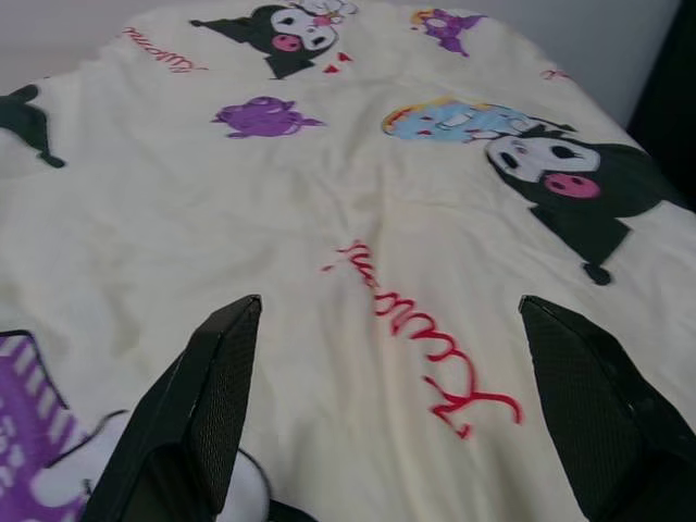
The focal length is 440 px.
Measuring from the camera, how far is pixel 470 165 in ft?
1.20

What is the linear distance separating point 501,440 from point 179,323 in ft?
0.53

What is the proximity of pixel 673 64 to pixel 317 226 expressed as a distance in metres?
0.84

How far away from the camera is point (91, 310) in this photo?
8.93 inches

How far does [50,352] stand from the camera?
0.20 metres

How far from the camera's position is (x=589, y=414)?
8.0cm

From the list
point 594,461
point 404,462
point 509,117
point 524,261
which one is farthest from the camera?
point 509,117

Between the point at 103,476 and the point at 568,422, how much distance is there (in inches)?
3.22

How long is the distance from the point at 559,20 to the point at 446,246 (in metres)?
0.73

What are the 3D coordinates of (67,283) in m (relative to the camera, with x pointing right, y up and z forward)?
(-0.152, -0.015, 0.241)

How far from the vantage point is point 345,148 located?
0.39m

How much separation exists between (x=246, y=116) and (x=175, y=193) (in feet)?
0.49

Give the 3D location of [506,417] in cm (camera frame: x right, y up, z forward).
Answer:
(7.1, -7.2, 19.8)

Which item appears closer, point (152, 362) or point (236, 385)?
point (236, 385)

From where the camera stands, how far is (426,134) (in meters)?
0.42

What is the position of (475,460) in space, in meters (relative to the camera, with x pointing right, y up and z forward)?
(0.053, -0.085, 0.184)

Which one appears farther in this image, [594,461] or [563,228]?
[563,228]

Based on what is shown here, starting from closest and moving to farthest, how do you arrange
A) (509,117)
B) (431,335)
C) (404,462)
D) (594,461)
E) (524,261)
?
(594,461) < (404,462) < (431,335) < (524,261) < (509,117)

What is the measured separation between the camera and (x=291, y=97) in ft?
1.62

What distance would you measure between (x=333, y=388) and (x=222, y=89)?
0.42m

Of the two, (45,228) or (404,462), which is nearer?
(404,462)

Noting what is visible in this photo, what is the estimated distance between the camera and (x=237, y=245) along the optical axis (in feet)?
0.92

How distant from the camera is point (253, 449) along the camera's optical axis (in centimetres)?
17.9
